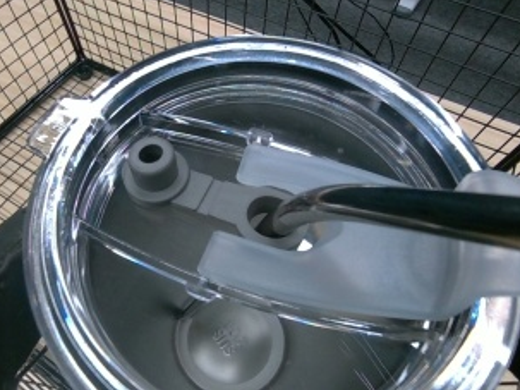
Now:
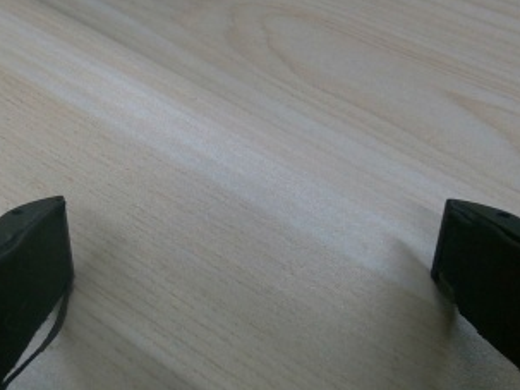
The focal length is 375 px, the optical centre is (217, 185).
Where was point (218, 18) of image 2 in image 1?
out of view
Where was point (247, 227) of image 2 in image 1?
out of view
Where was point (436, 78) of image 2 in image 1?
out of view
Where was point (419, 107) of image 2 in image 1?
out of view
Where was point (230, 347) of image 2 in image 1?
out of view
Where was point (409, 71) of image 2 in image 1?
out of view
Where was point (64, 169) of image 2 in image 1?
out of view
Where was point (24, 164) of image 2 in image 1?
out of view
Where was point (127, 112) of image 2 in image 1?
out of view
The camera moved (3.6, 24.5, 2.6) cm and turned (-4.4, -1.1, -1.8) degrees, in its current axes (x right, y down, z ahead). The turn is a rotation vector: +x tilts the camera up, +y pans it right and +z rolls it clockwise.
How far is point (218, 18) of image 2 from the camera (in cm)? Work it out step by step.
Match in image 1: out of view, so can't triangulate
Depth by eye ≈ 14.3 cm
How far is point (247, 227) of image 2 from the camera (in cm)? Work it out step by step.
Match in image 1: out of view, so can't triangulate
Depth by eye ≈ 10.4 cm
